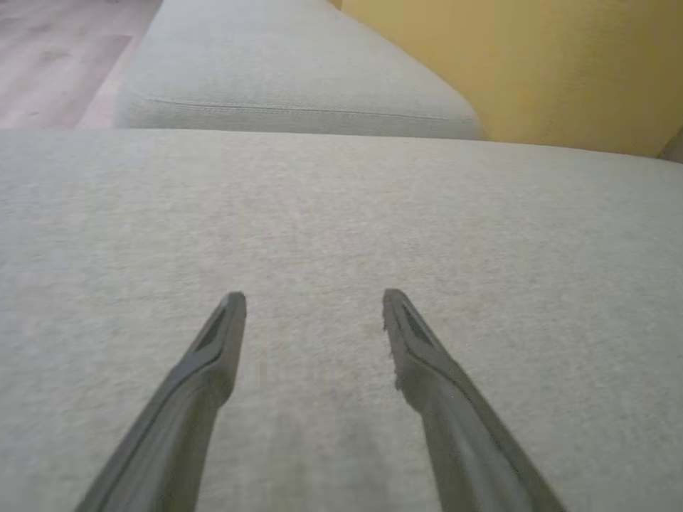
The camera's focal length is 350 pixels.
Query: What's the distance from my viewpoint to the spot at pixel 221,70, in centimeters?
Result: The spot at pixel 221,70 sits about 46.0 cm away.
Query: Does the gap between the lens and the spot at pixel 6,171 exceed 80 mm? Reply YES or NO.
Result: YES
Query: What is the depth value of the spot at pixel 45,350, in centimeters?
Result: Roughly 11.4 cm from the viewpoint.
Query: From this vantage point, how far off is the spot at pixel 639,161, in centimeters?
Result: The spot at pixel 639,161 sits about 42.7 cm away.
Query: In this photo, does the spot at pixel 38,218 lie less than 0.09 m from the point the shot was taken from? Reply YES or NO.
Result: NO
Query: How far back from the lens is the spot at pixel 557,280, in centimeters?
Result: The depth is 19.5 cm.
